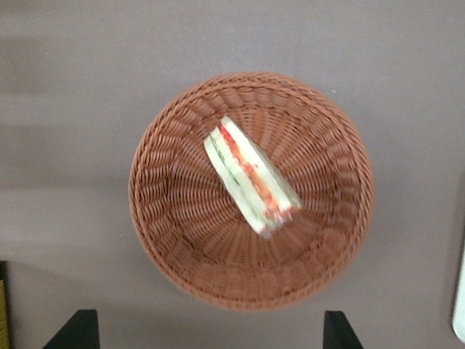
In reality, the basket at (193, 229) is 29.1 cm wide.
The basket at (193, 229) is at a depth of 51.6 cm.
